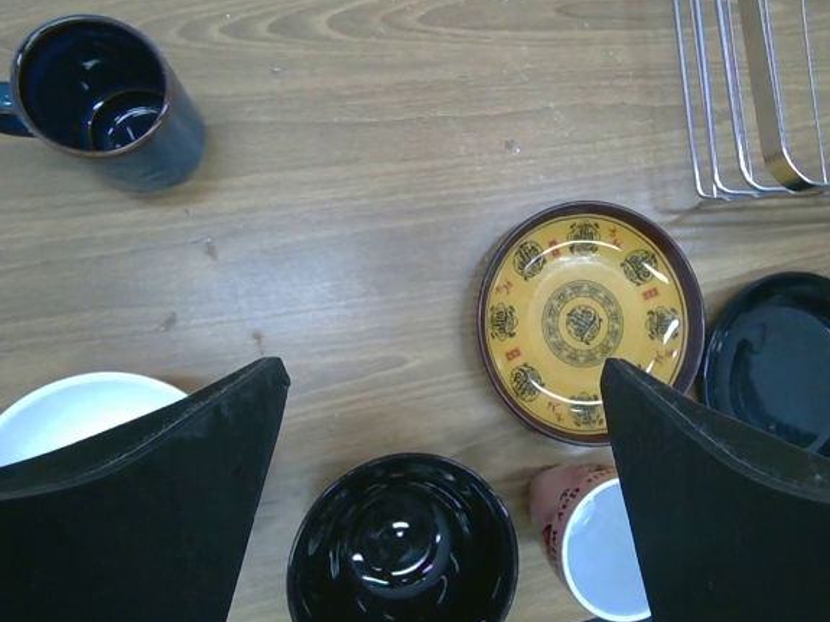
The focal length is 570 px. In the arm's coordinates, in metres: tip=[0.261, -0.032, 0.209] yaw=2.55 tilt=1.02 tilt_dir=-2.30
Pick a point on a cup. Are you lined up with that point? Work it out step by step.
Cup: pixel (91, 88)
Spot straight below the gripper: (388, 371)
Offset right in the image: about -0.153 m
Offset up in the image: about 0.140 m
Image right, in the arm's axes = (cos(yaw), sin(yaw)) = (cos(2.55), sin(2.55)) = (-0.830, 0.558)
Image up, in the arm's axes = (-sin(yaw), cos(yaw)) = (-0.558, -0.830)
Move = offset right * image right + offset up * image up = -0.153 * (-0.830, 0.558) + 0.140 * (-0.558, -0.830) = (0.049, -0.202) m
New position = tip + move = (0.261, -0.032) + (0.049, -0.202) = (0.310, -0.234) m
Length of the move = sqrt(0.049^2 + (-0.202)^2) = 0.208 m
Lined up (within 0.02 m)? 0.208 >= 0.02, so no
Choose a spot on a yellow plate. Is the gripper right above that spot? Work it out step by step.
Yellow plate: pixel (588, 285)
Spot straight below the gripper: (388, 371)
Offset right in the image: about 0.127 m
Offset up in the image: about 0.054 m
Image right, in the arm's axes = (cos(yaw), sin(yaw)) = (cos(2.55), sin(2.55)) = (-0.830, 0.558)
Image up, in the arm's axes = (-sin(yaw), cos(yaw)) = (-0.558, -0.830)
Move = offset right * image right + offset up * image up = 0.127 * (-0.830, 0.558) + 0.054 * (-0.558, -0.830) = (-0.136, 0.026) m
New position = tip + move = (0.261, -0.032) + (-0.136, 0.026) = (0.125, -0.006) m
Length of the move = sqrt((-0.136)^2 + 0.026^2) = 0.138 m
Lined up (within 0.02 m)? 0.138 >= 0.02, so no
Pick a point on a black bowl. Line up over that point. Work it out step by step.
Black bowl: pixel (406, 547)
Spot straight below the gripper: (388, 371)
Offset right in the image: about 0.010 m
Offset up in the image: about -0.099 m
Image right, in the arm's axes = (cos(yaw), sin(yaw)) = (cos(2.55), sin(2.55)) = (-0.830, 0.558)
Image up, in the arm's axes = (-sin(yaw), cos(yaw)) = (-0.558, -0.830)
Move = offset right * image right + offset up * image up = 0.010 * (-0.830, 0.558) + (-0.099) * (-0.558, -0.830) = (0.047, 0.088) m
New position = tip + move = (0.261, -0.032) + (0.047, 0.088) = (0.308, 0.056) m
Length of the move = sqrt(0.047^2 + 0.088^2) = 0.100 m
Lined up already (within 0.02 m)? 0.100 >= 0.02, so no
